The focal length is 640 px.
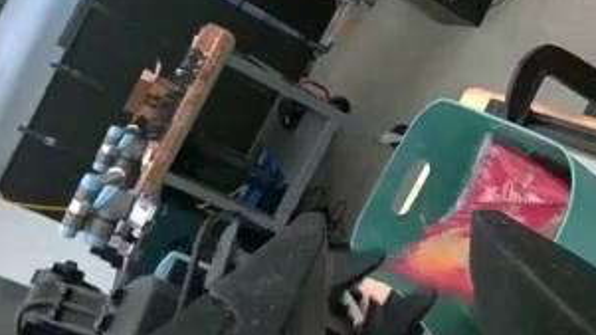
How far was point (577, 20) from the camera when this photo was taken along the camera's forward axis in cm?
210.4

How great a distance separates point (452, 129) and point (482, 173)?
76mm

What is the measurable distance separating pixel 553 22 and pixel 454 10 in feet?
1.971

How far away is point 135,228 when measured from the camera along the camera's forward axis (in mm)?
2688

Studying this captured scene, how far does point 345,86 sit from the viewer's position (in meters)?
3.967

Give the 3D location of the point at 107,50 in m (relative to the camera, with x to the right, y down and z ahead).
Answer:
(-1.273, -0.791, 4.350)

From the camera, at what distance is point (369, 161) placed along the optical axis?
10.382ft

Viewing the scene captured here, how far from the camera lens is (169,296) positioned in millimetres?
479

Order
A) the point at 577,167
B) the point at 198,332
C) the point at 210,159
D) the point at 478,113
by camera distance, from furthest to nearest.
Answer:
the point at 210,159 > the point at 478,113 > the point at 577,167 > the point at 198,332

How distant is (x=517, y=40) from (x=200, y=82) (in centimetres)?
126.6

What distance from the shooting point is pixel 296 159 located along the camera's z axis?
3.039 meters

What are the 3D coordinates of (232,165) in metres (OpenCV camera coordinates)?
(-0.305, -0.014, 3.077)

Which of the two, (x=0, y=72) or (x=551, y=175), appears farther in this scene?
(x=0, y=72)

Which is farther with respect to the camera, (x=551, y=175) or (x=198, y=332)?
(x=551, y=175)

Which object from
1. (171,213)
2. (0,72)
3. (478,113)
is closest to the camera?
(478,113)

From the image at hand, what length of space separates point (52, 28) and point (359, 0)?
84.57 inches

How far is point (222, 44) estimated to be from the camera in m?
2.659

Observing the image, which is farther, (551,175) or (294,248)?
(551,175)

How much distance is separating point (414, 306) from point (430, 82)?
8.531 ft

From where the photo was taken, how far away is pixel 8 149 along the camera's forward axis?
4.663m

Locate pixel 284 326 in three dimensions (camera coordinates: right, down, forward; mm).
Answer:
(-1, 16, 68)

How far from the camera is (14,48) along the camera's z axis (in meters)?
4.507

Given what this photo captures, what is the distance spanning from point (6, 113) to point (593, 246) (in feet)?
15.712
